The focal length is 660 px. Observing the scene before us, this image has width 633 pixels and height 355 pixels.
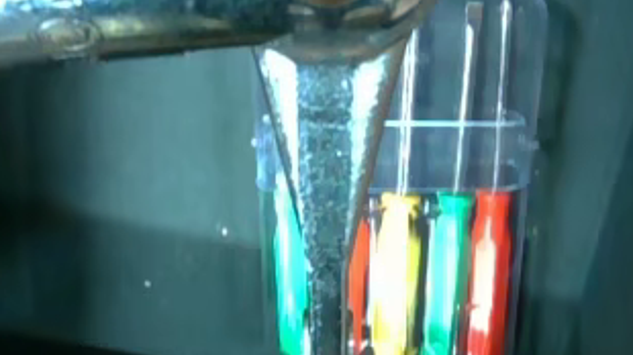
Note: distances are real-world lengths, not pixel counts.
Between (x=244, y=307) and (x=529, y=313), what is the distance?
3.50 inches

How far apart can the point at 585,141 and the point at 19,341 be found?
18.7cm

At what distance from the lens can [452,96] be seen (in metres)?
0.18

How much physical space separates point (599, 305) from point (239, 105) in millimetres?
115

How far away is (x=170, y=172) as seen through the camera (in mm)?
201

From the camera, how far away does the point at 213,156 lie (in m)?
0.20

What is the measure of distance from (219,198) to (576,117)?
10.5 cm

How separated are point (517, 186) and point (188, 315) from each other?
0.11m

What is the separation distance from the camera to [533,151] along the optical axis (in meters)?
0.18

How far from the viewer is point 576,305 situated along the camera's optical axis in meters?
0.20

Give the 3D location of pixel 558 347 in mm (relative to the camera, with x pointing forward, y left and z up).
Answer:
(199, -75, -53)

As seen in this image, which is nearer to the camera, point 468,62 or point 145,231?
point 468,62

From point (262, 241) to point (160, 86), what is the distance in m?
0.06

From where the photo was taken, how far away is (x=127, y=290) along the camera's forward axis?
0.21m

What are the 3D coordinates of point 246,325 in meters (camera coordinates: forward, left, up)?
(0.212, 0.023, -0.048)

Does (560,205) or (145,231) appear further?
(145,231)

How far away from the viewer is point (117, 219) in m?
0.21

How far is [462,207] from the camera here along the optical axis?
0.605 ft

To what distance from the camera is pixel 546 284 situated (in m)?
0.20

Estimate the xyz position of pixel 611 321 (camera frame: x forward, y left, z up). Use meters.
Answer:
(0.170, -0.078, -0.038)

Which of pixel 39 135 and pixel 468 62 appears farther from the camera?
pixel 39 135
